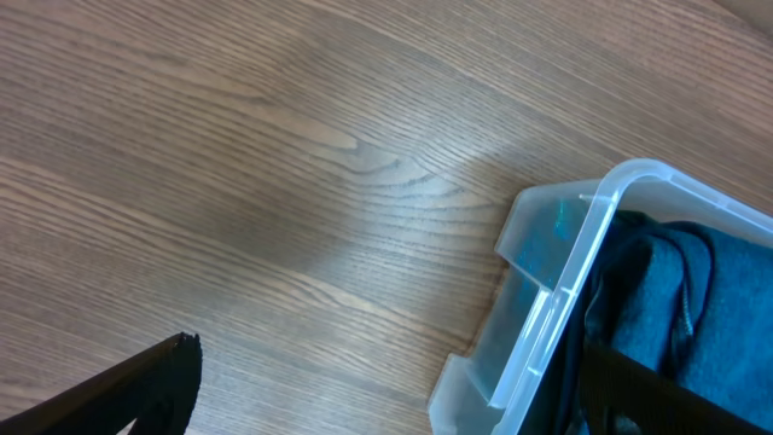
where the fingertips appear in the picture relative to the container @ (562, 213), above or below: Below
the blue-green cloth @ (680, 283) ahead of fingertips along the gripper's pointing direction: 0.124 metres
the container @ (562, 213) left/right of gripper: Right
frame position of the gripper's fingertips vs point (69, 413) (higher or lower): Higher
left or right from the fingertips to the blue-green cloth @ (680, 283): Right
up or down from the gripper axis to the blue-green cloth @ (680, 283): Down
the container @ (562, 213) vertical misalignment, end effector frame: 0.042 metres down
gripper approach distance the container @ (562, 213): 0.172 metres
